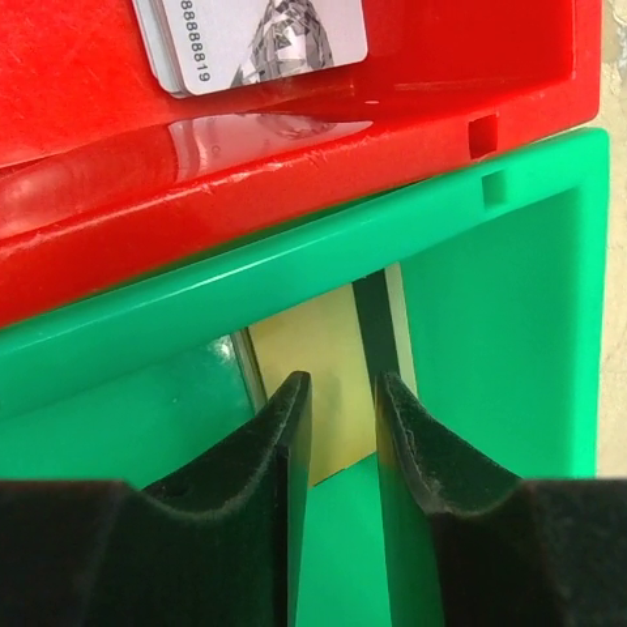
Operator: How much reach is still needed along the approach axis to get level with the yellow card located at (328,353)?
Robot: 2.7 centimeters
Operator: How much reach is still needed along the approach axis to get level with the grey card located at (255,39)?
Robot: 5.9 centimeters
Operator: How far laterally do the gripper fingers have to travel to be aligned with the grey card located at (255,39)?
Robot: Left by 2.1 centimeters
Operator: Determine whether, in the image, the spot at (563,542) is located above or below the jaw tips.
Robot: Below
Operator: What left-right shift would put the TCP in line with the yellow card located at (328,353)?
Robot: Left by 0.5 centimeters
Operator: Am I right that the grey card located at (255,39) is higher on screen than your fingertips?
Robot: Yes
